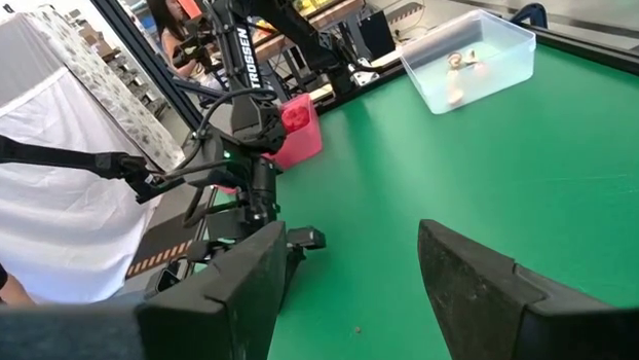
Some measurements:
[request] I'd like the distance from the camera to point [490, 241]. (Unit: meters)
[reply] 0.37 m.
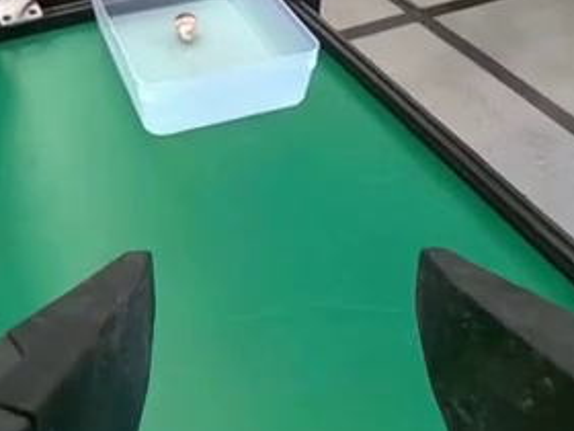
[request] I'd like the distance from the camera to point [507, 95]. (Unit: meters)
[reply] 2.25 m.
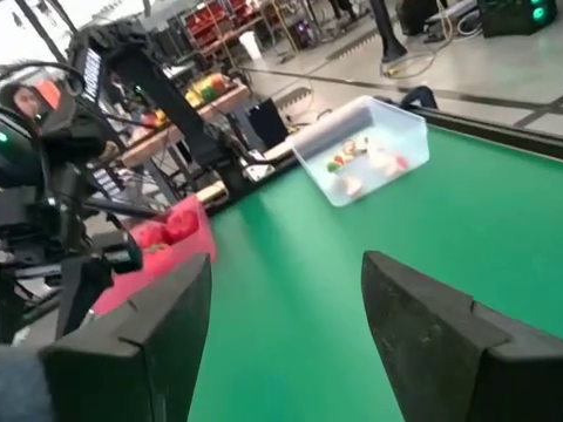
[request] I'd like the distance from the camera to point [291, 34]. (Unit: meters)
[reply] 6.07 m.
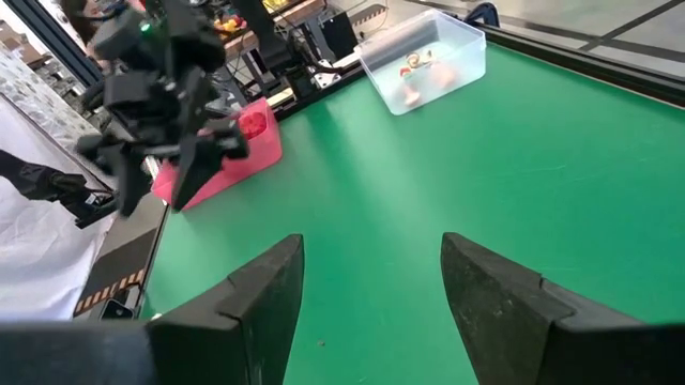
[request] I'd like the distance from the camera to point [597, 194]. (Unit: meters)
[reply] 0.34 m.
